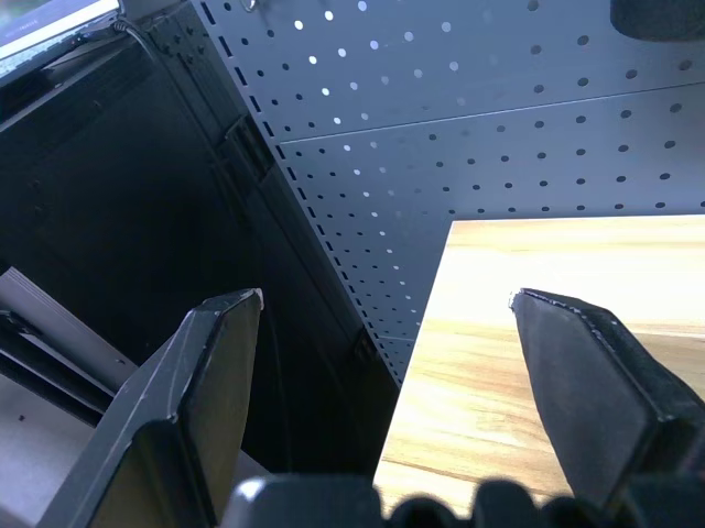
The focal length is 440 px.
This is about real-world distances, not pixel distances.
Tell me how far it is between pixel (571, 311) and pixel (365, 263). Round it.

45 cm

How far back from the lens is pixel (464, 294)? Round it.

33 cm

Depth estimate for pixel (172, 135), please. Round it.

44 cm

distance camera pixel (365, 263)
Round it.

53 cm

